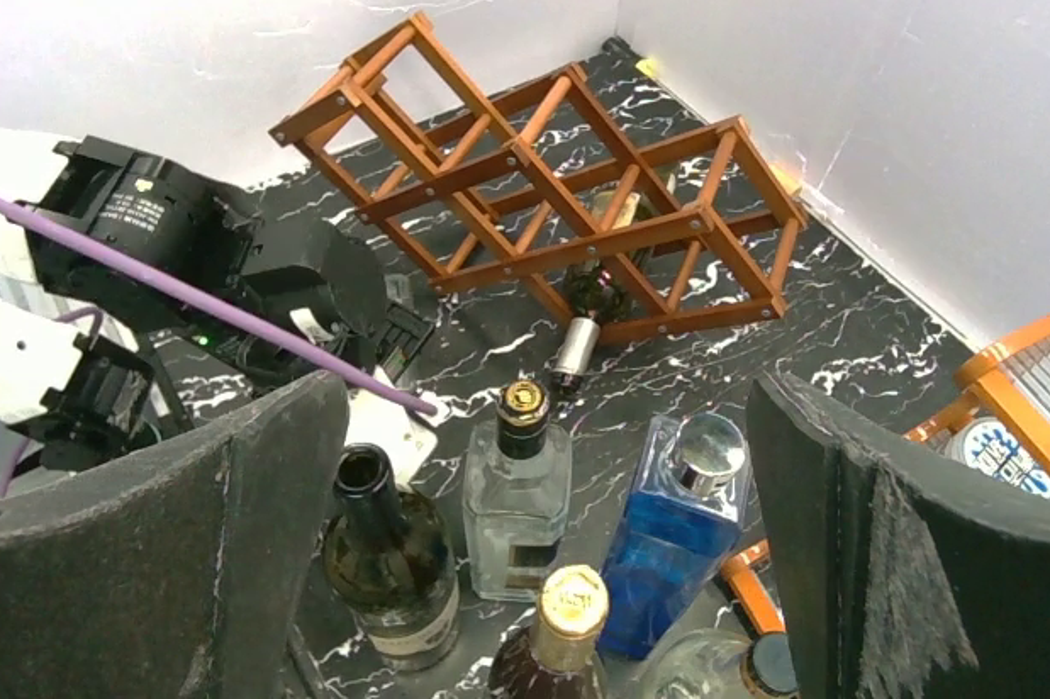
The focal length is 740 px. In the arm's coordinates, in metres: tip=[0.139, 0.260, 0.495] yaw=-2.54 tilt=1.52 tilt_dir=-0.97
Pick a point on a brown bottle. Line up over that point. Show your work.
Brown bottle: at (547, 665)
Going straight down, the gripper lands at: (541, 604)
Gap right in the picture: about 0.004 m
Gap up in the picture: about -0.014 m
Picture right, in the arm's axes = (cos(yaw), sin(yaw)) = (cos(-2.54), sin(-2.54)) = (-0.824, -0.566)
Picture up, in the arm's axes = (-sin(yaw), cos(yaw)) = (0.566, -0.824)
Move = gap right * picture right + gap up * picture up = 0.004 * (-0.824, -0.566) + (-0.014) * (0.566, -0.824) = (-0.011, 0.009) m
Goal = tip + move = (0.139, 0.260) + (-0.011, 0.009) = (0.128, 0.269) m
Length of the move = sqrt((-0.011)^2 + 0.009^2) = 0.014 m
Lined up already (within 0.02 m)? 0.014 < 0.02, so yes
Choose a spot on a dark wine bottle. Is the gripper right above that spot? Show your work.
Dark wine bottle: at (387, 555)
Going straight down, the gripper lands at: (541, 604)
Gap right in the picture: about -0.081 m
Gap up in the picture: about 0.050 m
Picture right, in the arm's axes = (cos(yaw), sin(yaw)) = (cos(-2.54), sin(-2.54)) = (-0.824, -0.566)
Picture up, in the arm's axes = (-sin(yaw), cos(yaw)) = (0.566, -0.824)
Move = gap right * picture right + gap up * picture up = -0.081 * (-0.824, -0.566) + 0.050 * (0.566, -0.824) = (0.095, 0.005) m
Goal = tip + move = (0.139, 0.260) + (0.095, 0.005) = (0.234, 0.265) m
Length of the move = sqrt(0.095^2 + 0.005^2) = 0.095 m
Lined up (within 0.02 m)? 0.095 >= 0.02, so no
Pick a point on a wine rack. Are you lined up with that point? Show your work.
Wine rack: at (713, 231)
Going straight down, the gripper lands at: (541, 604)
Gap right in the picture: about 0.115 m
Gap up in the picture: about 0.277 m
Picture right, in the arm's axes = (cos(yaw), sin(yaw)) = (cos(-2.54), sin(-2.54)) = (-0.824, -0.566)
Picture up, in the arm's axes = (-sin(yaw), cos(yaw)) = (0.566, -0.824)
Move = gap right * picture right + gap up * picture up = 0.115 * (-0.824, -0.566) + 0.277 * (0.566, -0.824) = (0.062, -0.293) m
Goal = tip + move = (0.139, 0.260) + (0.062, -0.293) = (0.201, -0.033) m
Length of the move = sqrt(0.062^2 + (-0.293)^2) = 0.299 m
Lined up (within 0.02 m)? 0.299 >= 0.02, so no
